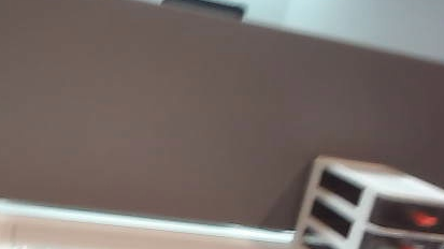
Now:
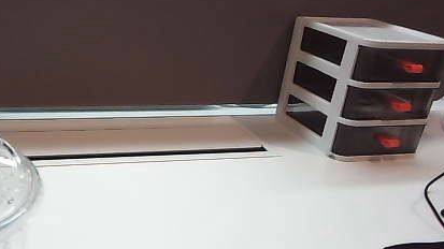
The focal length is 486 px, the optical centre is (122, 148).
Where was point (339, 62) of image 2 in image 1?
[356, 205]
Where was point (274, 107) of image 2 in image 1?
[290, 234]
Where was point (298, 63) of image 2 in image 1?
[316, 198]
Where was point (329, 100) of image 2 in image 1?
[346, 238]
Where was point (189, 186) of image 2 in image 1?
out of view
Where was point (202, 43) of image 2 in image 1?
[229, 168]
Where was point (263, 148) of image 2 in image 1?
out of view
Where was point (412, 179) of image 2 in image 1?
out of view
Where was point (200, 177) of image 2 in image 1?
out of view
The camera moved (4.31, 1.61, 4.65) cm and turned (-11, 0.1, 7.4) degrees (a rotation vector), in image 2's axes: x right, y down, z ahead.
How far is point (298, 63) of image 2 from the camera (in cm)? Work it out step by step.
Match in image 1: (316, 198)
Lens distortion: small
Without the rotation = (316, 198) rotated by (11, -0.1, -7.4) degrees = (315, 79)
Disparity in x = 315 - 298 = 17 px
Pixels from centre = 315 - 122 = 193 px
Depth = (focal length * move right - pixels from centre * move ahead) / disparity = (486 * 4.31 - 193 * 4.65) / 17 = (2094.66 - 897.45) / 17 = 1197.21 / 17 = 70.4 cm
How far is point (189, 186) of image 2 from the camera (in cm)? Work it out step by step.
Match in image 1: out of view, so can't triangulate
Estimated depth: about 54.5 cm
